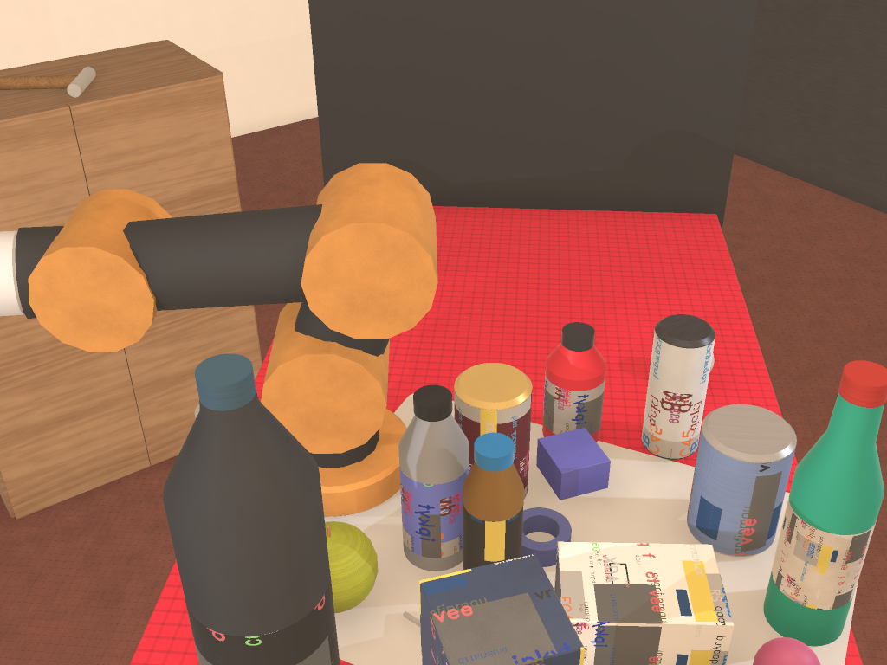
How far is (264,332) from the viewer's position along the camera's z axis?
2.871 m

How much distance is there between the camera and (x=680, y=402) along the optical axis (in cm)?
88.4

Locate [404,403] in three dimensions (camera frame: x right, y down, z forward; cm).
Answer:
(-4.0, 7.3, 100.6)

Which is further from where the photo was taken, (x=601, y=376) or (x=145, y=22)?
(x=145, y=22)

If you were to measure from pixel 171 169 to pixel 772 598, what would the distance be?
1643 mm

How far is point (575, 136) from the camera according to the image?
4.365ft

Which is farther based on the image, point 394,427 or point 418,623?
point 394,427

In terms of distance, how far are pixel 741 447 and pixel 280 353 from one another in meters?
0.378

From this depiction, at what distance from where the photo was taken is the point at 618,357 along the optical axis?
3.522 ft

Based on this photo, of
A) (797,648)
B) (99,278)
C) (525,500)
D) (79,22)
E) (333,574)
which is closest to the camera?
(797,648)

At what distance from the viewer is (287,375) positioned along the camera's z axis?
0.794 meters

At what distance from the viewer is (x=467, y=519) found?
756 mm

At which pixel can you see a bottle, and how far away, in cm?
(492, 504), 73.4 cm

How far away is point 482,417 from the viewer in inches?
31.80

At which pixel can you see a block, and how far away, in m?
[572, 463], 0.873 m

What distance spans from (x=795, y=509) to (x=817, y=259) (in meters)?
2.717

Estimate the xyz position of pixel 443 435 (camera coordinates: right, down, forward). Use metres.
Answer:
(0.000, 0.079, 0.749)

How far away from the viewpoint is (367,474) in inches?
33.91

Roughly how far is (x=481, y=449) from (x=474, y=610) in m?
0.233
